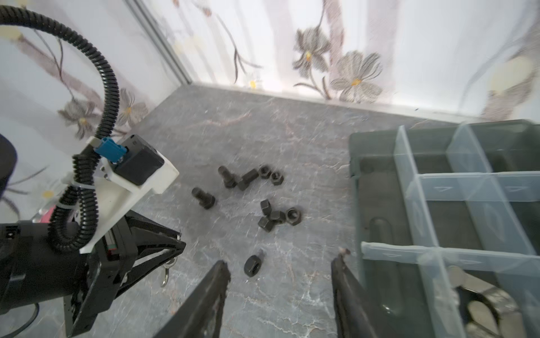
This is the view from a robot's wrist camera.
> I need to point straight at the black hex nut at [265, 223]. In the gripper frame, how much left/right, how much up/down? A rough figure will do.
You'd move 1cm left and 10cm down.
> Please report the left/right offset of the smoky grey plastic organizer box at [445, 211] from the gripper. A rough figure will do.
20cm right, roughly.
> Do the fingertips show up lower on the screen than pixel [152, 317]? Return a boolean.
False.
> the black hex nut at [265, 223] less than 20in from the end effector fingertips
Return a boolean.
true
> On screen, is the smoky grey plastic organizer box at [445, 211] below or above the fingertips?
In the picture, the smoky grey plastic organizer box at [445, 211] is above the fingertips.
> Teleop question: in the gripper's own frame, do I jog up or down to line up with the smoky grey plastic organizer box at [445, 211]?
It's down in the gripper's frame.
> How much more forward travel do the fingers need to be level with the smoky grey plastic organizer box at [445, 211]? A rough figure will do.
12cm from the fingertips.
